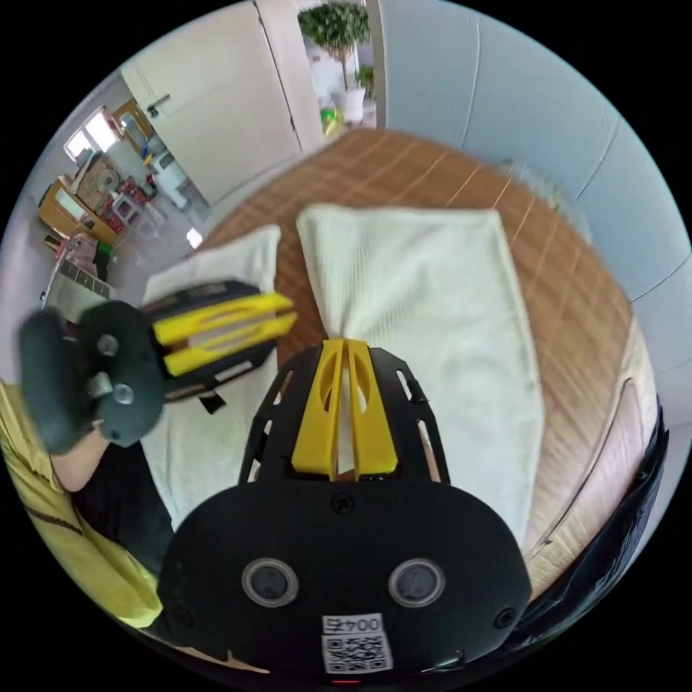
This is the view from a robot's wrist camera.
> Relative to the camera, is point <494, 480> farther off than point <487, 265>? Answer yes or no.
No
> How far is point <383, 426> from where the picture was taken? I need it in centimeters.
Somewhere near 7.1 cm.
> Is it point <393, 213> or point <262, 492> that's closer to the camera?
Point <262, 492> is nearer the lens.
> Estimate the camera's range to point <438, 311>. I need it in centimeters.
Estimated at 16.6 cm.
